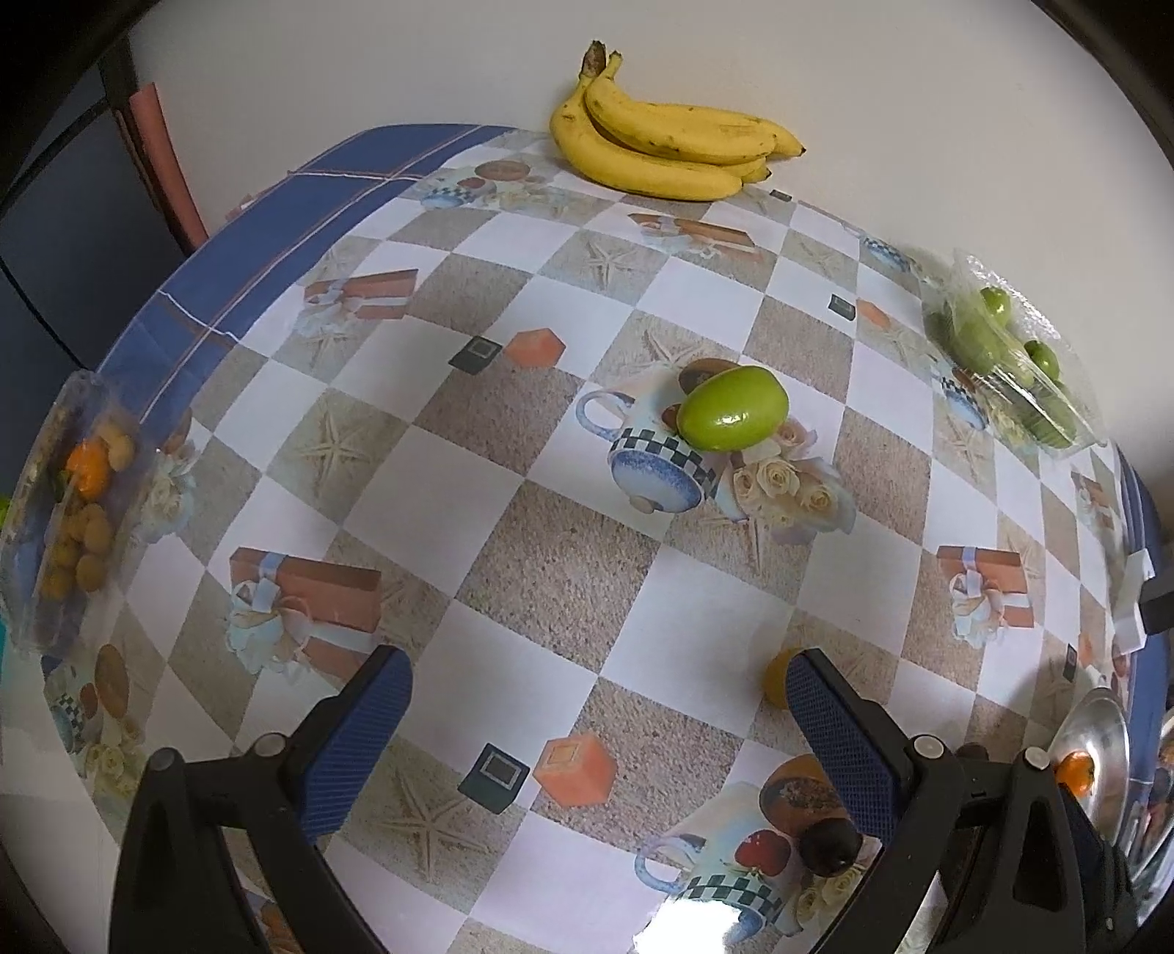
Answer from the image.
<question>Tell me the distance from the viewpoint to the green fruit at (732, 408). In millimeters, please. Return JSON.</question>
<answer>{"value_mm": 183}</answer>
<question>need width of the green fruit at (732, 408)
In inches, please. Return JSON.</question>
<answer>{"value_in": 1.4}</answer>
